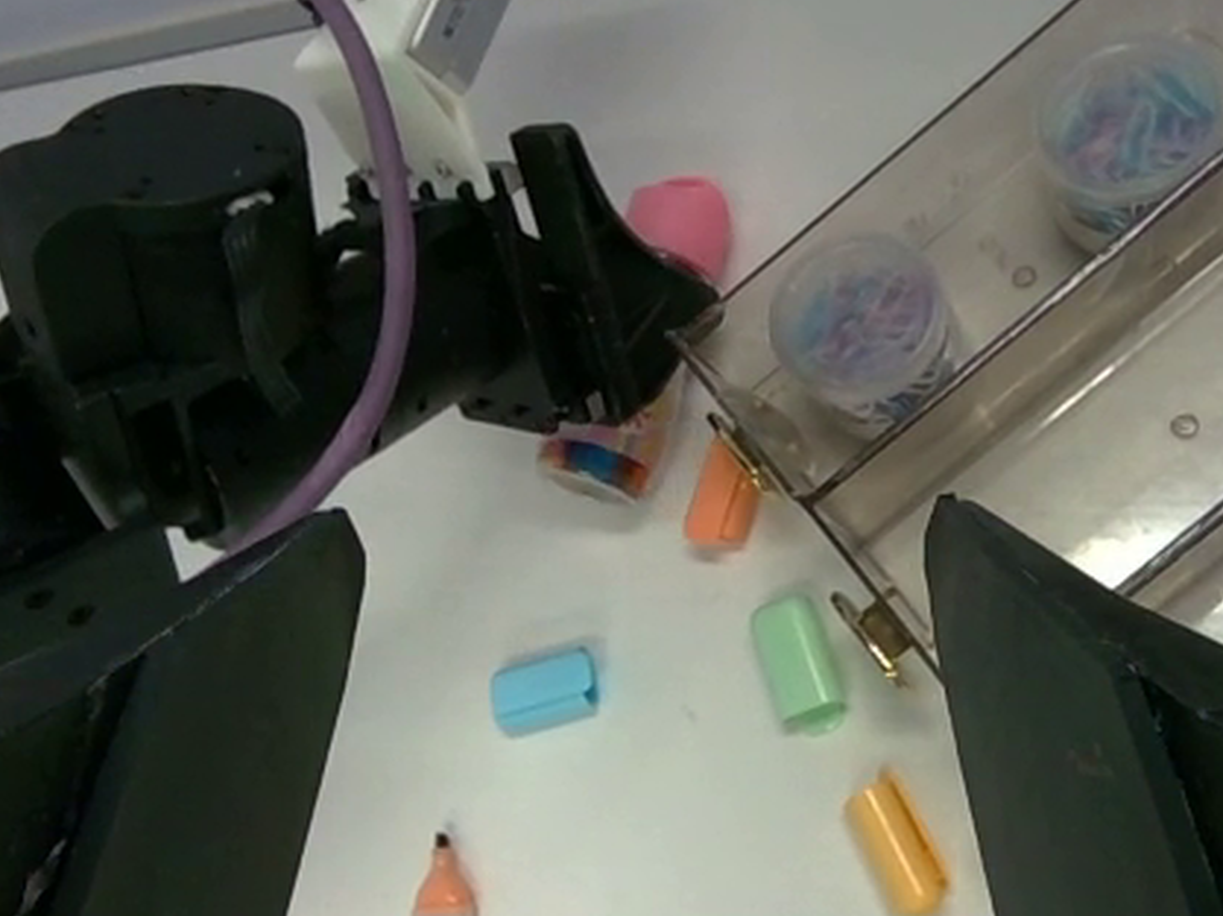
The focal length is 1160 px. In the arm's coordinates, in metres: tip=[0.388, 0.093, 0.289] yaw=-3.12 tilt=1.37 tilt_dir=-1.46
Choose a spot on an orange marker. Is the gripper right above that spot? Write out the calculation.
Orange marker: pixel (446, 899)
Going straight down, the gripper lands at: (999, 790)
Gap right in the image ≈ -0.198 m
Gap up in the image ≈ -0.027 m
Image right, in the arm's axes = (cos(yaw), sin(yaw)) = (cos(-3.12), sin(-3.12)) = (-1.000, -0.022)
Image up, in the arm's axes = (-sin(yaw), cos(yaw)) = (0.022, -1.000)
Move = gap right · image right + gap up · image up = -0.198 · (-1.000, -0.022) + (-0.027) · (0.022, -1.000) = (0.197, 0.031) m
Goal = tip + move = (0.388, 0.093) + (0.197, 0.031) = (0.585, 0.124) m
Distance to move = √(0.197² + 0.031²) = 0.199 m
Lined up (within 0.02 m)? 0.199 ≥ 0.02, so no
